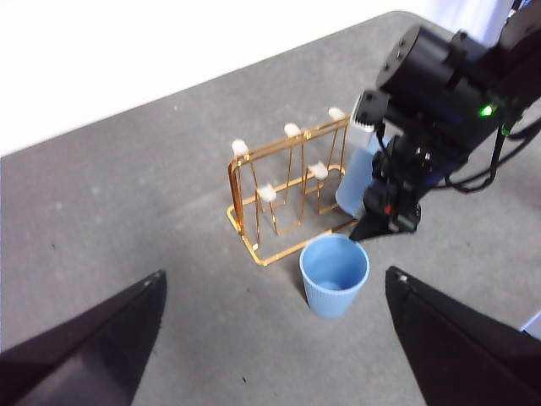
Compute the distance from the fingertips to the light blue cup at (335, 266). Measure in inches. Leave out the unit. 15.8
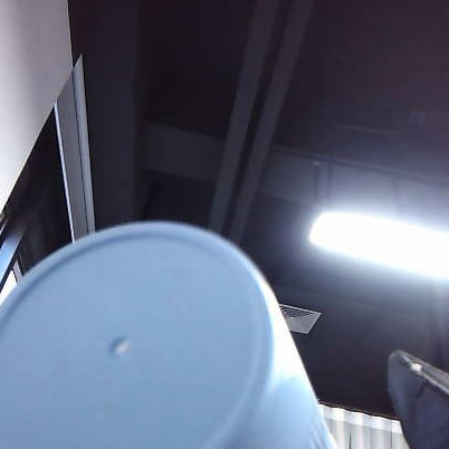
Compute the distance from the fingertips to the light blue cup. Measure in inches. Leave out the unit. 2.2
